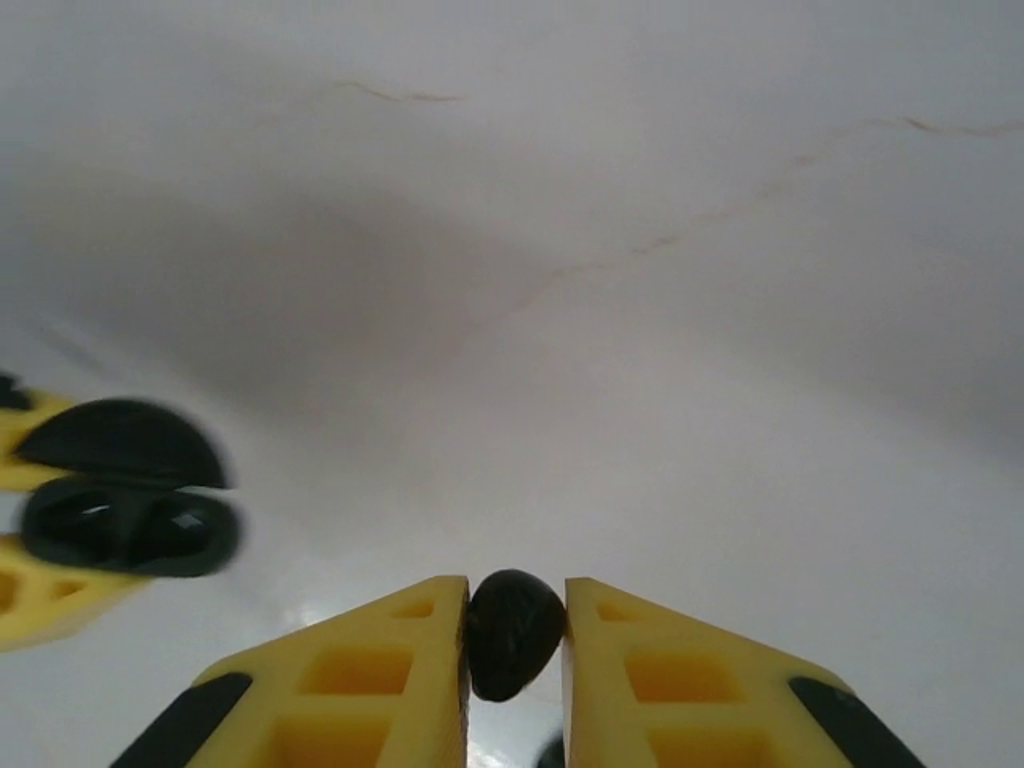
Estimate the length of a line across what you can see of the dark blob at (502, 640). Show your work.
True size ≈ 1.7 cm
Endpoints: (472, 686), (542, 581)
Size in pixels = √((542 - 472)² + (686 - 581)²) = 126 px
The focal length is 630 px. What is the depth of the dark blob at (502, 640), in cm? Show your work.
Distance from the camera = focal length × true size / size in pixels = 630 × 1.7 / 126 = 8.5 cm
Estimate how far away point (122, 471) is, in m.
0.14
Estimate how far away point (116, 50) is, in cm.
37.5
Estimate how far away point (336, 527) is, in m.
0.27
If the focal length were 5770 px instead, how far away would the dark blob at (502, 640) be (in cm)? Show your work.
Distance from the camera = focal length × true size / size in pixels = 5770 × 1.7 / 126 = 77.8 cm
